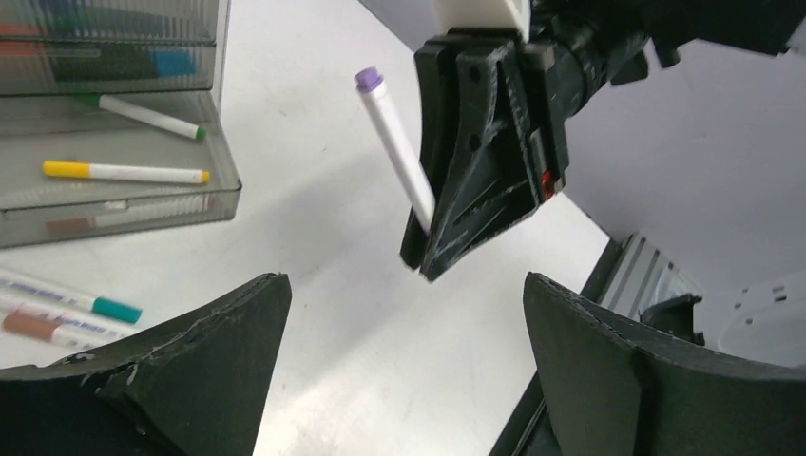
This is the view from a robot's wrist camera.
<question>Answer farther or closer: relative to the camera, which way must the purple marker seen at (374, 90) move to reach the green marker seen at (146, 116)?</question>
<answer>Farther.</answer>
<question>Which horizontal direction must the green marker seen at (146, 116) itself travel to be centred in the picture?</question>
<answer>Right.</answer>
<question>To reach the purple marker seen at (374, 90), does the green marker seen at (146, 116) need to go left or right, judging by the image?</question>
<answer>Right.</answer>
